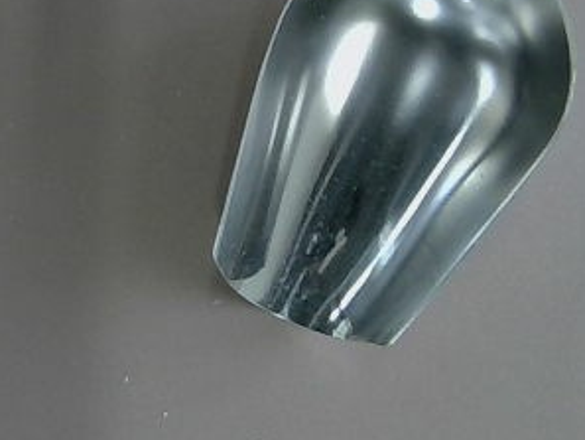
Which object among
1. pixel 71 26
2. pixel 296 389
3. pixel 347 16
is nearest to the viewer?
pixel 347 16

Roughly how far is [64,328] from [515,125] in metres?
0.173

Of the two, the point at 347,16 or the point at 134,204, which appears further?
the point at 134,204

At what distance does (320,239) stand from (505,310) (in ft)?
0.256

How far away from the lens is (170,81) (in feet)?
1.067

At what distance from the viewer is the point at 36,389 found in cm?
33.2

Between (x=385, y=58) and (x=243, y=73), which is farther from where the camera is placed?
(x=243, y=73)

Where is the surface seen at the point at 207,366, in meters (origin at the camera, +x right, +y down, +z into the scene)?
(-0.031, 0.053, 0.337)

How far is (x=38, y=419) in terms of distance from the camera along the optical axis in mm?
333

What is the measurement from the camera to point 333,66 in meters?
0.304

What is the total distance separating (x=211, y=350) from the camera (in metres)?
0.337

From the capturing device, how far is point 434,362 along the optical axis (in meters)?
0.345

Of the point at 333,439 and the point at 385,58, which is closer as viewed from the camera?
the point at 385,58

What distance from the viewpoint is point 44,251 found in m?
0.327

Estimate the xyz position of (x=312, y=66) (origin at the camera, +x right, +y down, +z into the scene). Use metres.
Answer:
(0.007, -0.051, 0.300)

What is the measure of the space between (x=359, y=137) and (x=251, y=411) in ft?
0.356

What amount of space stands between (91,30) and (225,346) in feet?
0.409

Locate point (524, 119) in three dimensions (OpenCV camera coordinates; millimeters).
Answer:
(75, -33, 304)

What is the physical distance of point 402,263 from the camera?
1.030 ft

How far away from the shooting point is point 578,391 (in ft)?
1.154

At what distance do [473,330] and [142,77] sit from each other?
151mm

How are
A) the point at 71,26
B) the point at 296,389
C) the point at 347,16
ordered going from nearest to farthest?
the point at 347,16 < the point at 71,26 < the point at 296,389

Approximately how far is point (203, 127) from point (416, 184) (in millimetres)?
78
